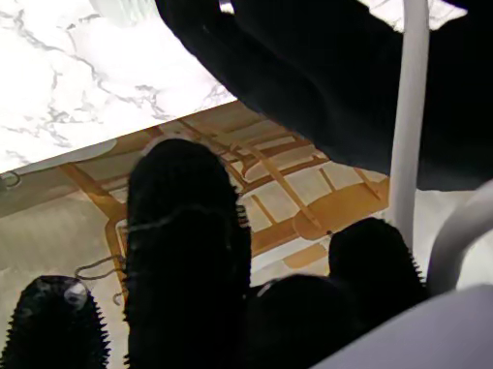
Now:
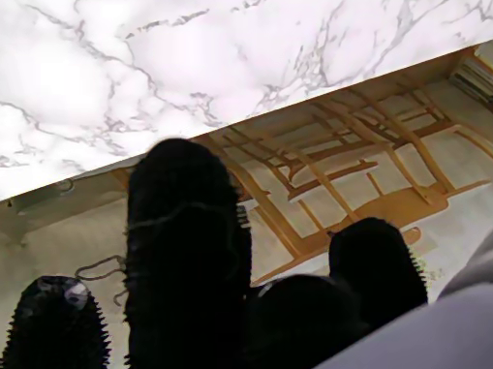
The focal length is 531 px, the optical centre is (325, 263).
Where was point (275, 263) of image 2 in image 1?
hidden
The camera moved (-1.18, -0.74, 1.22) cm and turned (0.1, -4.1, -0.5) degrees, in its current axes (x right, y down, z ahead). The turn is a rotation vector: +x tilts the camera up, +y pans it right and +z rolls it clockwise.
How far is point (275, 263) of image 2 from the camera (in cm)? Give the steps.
Same point in image 1: hidden, so can't triangulate
Depth by eye ≈ 67.2 cm
